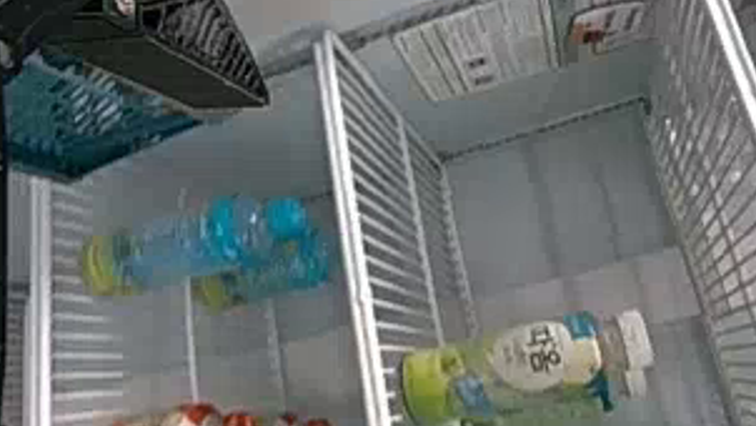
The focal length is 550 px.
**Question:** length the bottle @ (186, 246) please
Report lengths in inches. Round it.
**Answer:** Roughly 8 inches

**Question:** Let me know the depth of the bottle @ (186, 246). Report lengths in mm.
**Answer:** Roughly 458 millimetres

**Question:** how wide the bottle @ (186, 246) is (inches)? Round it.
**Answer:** Roughly 2 inches

